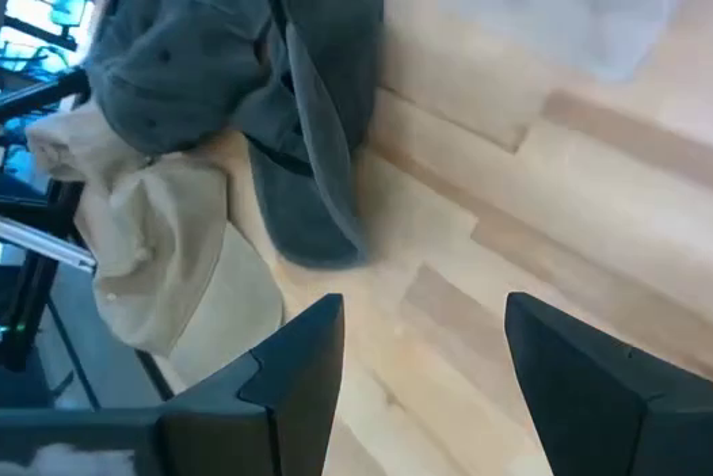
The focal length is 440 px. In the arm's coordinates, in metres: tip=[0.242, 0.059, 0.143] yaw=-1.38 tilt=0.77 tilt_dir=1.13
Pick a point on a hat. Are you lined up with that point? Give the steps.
Hat: at (185, 289)
Where the gripper would land if lowered straight down: (595, 295)
Offset right in the image ≈ -0.392 m
Offset up in the image ≈ -0.005 m
Image right, in the arm's axes = (cos(yaw), sin(yaw)) = (cos(-1.38), sin(-1.38)) = (0.190, -0.982)
Image up, in the arm's axes = (-sin(yaw), cos(yaw)) = (0.982, 0.190)
Move = offset right × image right + offset up × image up = -0.392 × (0.190, -0.982) + (-0.005) × (0.982, 0.190) = (-0.079, 0.384) m
Target = tip + move = (0.242, 0.059) + (-0.079, 0.384) = (0.163, 0.443) m
Distance to move = √((-0.079)² + 0.384²) = 0.392 m
Lined up (within 0.02 m)? 0.392 ≥ 0.02, so no
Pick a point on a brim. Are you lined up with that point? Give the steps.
Brim: at (236, 318)
Where the gripper would land if lowered straight down: (595, 295)
Offset right in the image ≈ -0.304 m
Offset up in the image ≈ -0.029 m
Image right, in the arm's axes = (cos(yaw), sin(yaw)) = (cos(-1.38), sin(-1.38)) = (0.190, -0.982)
Image up, in the arm's axes = (-sin(yaw), cos(yaw)) = (0.982, 0.190)
Move = offset right × image right + offset up × image up = -0.304 × (0.190, -0.982) + (-0.029) × (0.982, 0.190) = (-0.086, 0.293) m
Target = tip + move = (0.242, 0.059) + (-0.086, 0.293) = (0.156, 0.352) m
Distance to move = √((-0.086)² + 0.293²) = 0.305 m
Lined up (within 0.02 m)? 0.305 ≥ 0.02, so no
